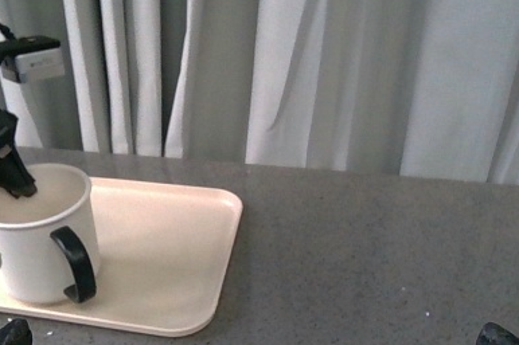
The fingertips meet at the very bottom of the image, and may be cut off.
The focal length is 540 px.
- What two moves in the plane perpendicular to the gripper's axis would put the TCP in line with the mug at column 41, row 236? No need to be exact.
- It's 13 cm left and 14 cm down in the gripper's frame.
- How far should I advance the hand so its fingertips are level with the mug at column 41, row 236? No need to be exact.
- Roughly 26 cm ahead of the tips.
